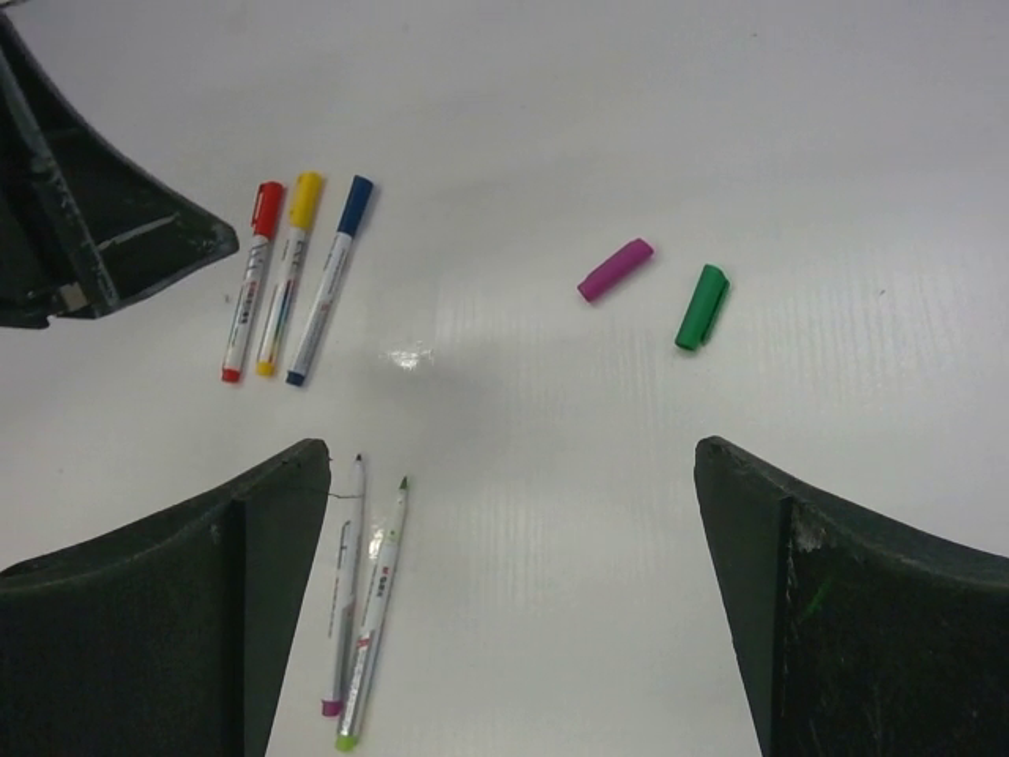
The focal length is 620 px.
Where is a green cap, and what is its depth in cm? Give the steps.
Pixel: (713, 284)
Endpoints: (688, 349), (719, 269)
Span in pixels = sqrt((719 - 688)**2 + (349 - 269)**2) = 86 px
Actual span ~ 4.1 cm
Distance from the camera = focal length * actual span / span in pixels = 620 * 4.1 / 86 = 29.6 cm
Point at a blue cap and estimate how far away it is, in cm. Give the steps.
Pixel: (363, 188)
Endpoints: (346, 233), (364, 179)
Span in pixels = sqrt((364 - 346)**2 + (233 - 179)**2) = 57 px
Actual span ~ 3.7 cm
Distance from the camera = focal length * actual span / span in pixels = 620 * 3.7 / 57 = 40.2 cm
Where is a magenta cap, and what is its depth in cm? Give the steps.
Pixel: (636, 251)
Endpoints: (582, 294), (647, 244)
Span in pixels = sqrt((647 - 582)**2 + (294 - 244)**2) = 82 px
Actual span ~ 4.1 cm
Distance from the camera = focal length * actual span / span in pixels = 620 * 4.1 / 82 = 31.0 cm
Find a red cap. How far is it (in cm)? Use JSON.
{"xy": [271, 190], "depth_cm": 41.8}
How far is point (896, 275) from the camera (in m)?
0.277
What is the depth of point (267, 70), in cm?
46.9
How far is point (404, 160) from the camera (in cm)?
39.6
